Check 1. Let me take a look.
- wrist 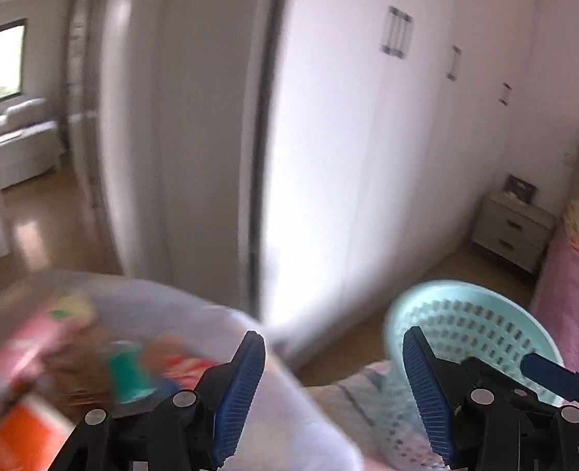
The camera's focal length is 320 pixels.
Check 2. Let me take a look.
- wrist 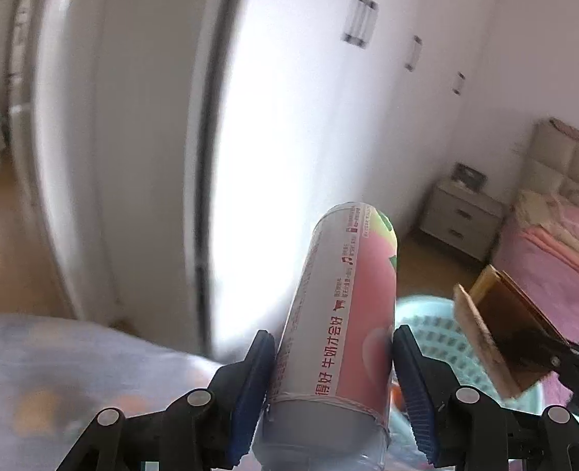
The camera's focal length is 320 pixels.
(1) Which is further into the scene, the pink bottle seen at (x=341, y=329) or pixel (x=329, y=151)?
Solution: Pixel (x=329, y=151) is deeper.
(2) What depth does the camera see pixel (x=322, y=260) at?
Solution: 13.5 cm or so.
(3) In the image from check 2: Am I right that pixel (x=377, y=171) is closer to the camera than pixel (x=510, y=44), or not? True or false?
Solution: True.
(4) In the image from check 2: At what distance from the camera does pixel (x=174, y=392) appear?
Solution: It's 23.0 cm away.
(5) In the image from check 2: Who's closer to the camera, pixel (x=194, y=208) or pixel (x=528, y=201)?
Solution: That would be pixel (x=194, y=208).
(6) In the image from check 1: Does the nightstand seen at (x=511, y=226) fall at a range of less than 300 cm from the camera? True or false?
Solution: True.
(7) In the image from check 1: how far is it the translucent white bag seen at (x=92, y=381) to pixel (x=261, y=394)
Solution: Around 14.4 cm.
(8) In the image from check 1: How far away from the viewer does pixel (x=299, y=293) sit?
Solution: 83.0 cm from the camera.
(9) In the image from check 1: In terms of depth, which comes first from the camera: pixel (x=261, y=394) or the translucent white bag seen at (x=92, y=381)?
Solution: The translucent white bag seen at (x=92, y=381), it seems.
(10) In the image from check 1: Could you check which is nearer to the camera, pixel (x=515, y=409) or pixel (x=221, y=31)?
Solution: That's pixel (x=515, y=409).
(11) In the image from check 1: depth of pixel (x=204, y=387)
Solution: Roughly 8.3 cm.
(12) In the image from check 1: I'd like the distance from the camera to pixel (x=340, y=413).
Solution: Roughly 49.2 cm from the viewpoint.
